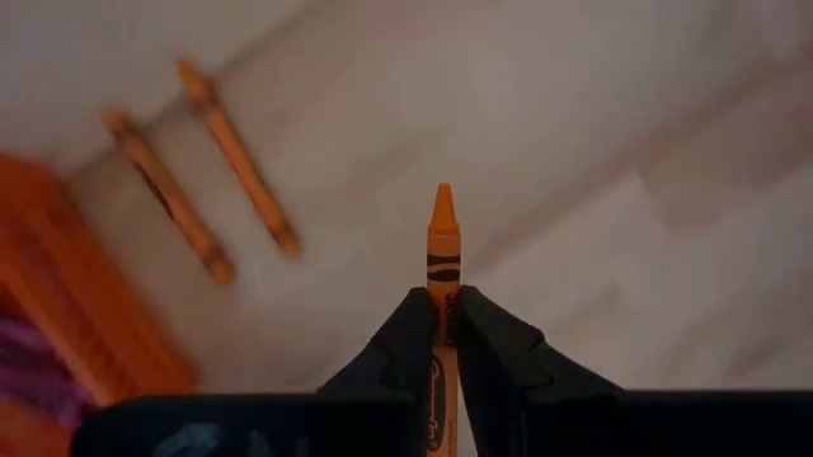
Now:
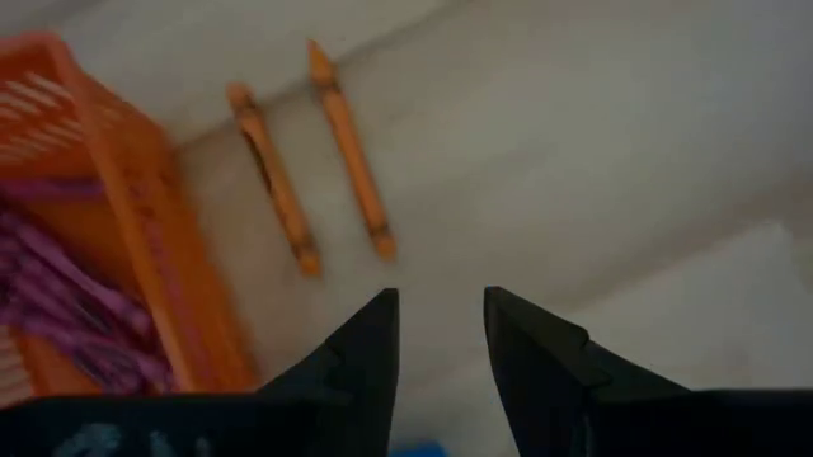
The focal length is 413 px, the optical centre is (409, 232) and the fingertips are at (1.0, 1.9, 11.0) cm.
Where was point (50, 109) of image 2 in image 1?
out of view
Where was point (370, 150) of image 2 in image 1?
[260, 159]
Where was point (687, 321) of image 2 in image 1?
[578, 272]
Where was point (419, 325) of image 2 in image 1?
[335, 311]
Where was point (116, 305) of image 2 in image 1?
[31, 341]
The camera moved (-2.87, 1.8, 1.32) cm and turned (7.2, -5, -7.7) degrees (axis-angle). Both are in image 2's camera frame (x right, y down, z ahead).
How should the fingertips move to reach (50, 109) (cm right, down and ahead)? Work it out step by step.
In image 1: out of view, so can't triangulate
Depth by eye ≈ 13.9 cm
Right of the camera ≈ -12.3 cm
Down from the camera ≈ -4.2 cm
Offset = (right, down, depth) − fingertips = (-12.3, -4.2, 13.9) − (1.0, 1.9, 11.0) = (-13.3, -6.1, 2.9) cm
Between the fingers? no
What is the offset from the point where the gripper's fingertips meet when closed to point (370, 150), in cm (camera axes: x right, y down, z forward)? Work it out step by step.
In image 1: (260, 159)
Lens distortion: small
Without the rotation = (260, 159) rotated by (-7.2, 5, 7.7) degrees = (309, 197)
Parallax in x = 309 − 370 = -61 px
Pixels from centre = 309 − 409 = -100 px
Depth = (focal length × move right − pixels from centre × move ahead) ÷ parallax = (413 × (-2.87) − (-100) × 1.32) ÷ (-61) = (-1185.31 − (-132)) ÷ (-61) = -1053.31 ÷ (-61) = 17.3 cm
Right of the camera = (x − centre x) × depth ÷ focal length = (370 − 409) × 17.3 ÷ 413 = -1.6 cm
Down from the camera = (y − centre y) × depth ÷ focal length = (150 − 232) × 17.3 ÷ 413 = -3.4 cm
Offset = (right, down, depth) − fingertips = (-1.6, -3.4, 17.3) − (1.0, 1.9, 11.0) = (-2.6, -5.3, 6.3) cm
Between the fingers? no
